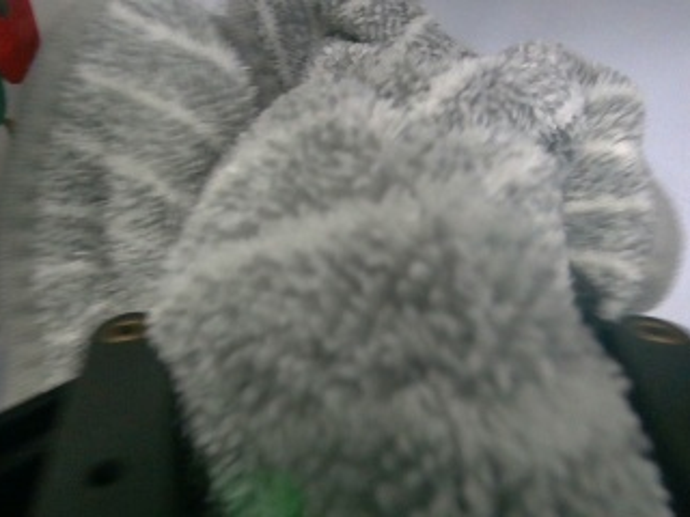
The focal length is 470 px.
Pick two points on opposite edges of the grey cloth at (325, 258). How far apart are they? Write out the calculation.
Real span ~ 15.8 cm
Opposite edges: (1, 258), (675, 258)
Span in pixels = 675 - 1 = 674 px
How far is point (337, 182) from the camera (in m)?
0.077
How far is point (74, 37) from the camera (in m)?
0.107
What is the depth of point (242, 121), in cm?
11.1
